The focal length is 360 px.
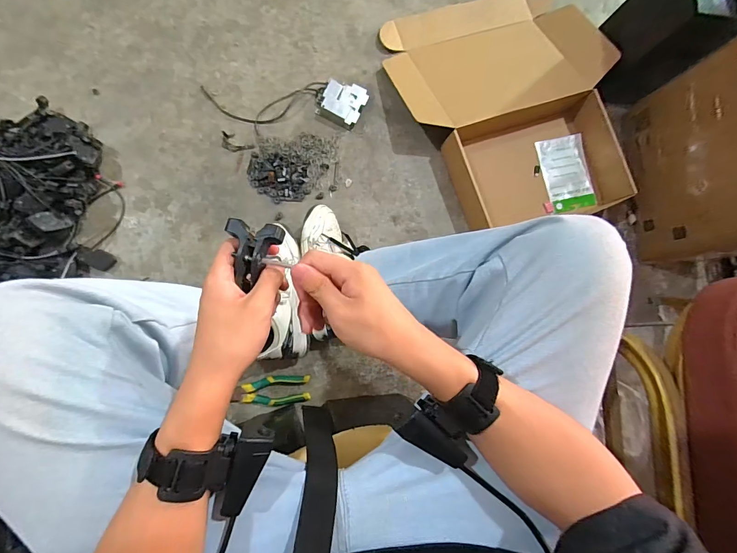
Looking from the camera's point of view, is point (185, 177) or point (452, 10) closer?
point (185, 177)

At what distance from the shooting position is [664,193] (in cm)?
90.4

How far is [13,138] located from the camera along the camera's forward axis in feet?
2.227

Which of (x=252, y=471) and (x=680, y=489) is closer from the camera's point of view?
(x=252, y=471)

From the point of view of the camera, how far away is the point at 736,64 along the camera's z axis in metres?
0.697

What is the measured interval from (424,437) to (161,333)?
0.305 metres

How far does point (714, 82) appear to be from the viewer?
73.5 cm

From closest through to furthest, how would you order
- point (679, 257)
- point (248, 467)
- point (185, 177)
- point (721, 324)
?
point (248, 467) < point (721, 324) < point (185, 177) < point (679, 257)

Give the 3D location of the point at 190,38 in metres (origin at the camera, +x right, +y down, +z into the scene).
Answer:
(-0.398, -0.528, 0.794)

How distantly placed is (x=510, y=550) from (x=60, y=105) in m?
1.065

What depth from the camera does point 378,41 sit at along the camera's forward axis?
2.831 feet

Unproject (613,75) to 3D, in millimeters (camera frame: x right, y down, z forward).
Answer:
(563, -464, 885)

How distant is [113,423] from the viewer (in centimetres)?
29.0

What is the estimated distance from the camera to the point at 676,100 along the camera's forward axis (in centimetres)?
80.9

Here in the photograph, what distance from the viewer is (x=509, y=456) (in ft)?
1.040

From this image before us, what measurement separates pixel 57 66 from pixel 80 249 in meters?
0.406

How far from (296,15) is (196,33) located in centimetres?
22.9

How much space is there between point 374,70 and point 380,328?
77.5 cm

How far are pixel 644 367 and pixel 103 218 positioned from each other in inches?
38.03

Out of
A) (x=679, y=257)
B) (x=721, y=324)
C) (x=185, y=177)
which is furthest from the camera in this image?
(x=679, y=257)

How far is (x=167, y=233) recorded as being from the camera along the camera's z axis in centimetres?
75.3

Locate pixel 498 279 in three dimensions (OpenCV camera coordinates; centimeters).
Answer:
(14.0, 0.4, 40.6)

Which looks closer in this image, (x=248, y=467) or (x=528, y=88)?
(x=248, y=467)
